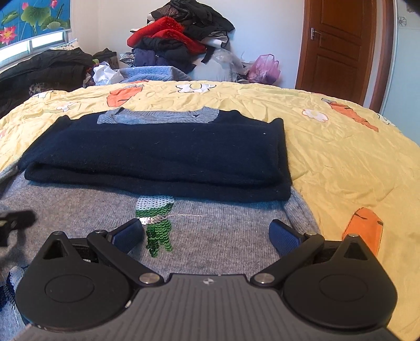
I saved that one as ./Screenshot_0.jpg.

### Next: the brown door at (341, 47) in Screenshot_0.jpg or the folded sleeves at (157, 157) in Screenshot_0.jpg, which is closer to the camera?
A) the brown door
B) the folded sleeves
B

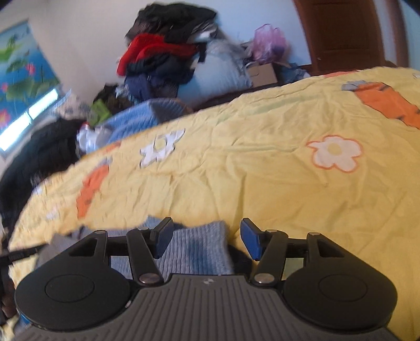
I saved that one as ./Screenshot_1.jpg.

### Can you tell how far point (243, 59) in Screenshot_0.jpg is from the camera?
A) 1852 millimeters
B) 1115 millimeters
A

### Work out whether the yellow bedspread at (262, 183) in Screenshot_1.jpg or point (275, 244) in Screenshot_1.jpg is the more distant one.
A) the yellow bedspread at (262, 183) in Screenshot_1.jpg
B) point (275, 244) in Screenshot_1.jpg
A

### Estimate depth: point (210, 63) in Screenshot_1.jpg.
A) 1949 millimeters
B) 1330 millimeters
B

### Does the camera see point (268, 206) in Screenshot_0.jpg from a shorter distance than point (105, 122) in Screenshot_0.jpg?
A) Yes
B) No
A

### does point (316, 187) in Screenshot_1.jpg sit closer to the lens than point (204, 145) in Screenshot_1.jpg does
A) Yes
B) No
A

